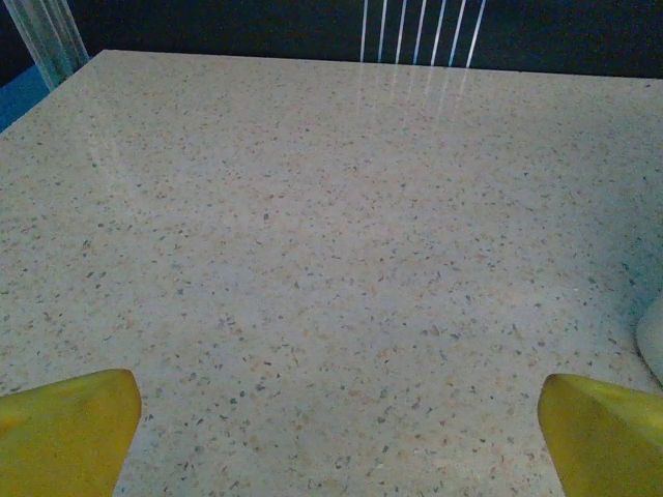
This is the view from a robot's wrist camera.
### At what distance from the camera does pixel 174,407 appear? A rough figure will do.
0.17 metres

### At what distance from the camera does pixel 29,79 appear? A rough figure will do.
0.40 metres

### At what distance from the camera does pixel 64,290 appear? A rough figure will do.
0.21 metres

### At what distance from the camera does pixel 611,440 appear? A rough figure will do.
0.07 metres

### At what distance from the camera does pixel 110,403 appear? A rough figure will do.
0.08 metres

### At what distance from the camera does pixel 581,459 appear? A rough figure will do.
0.08 metres

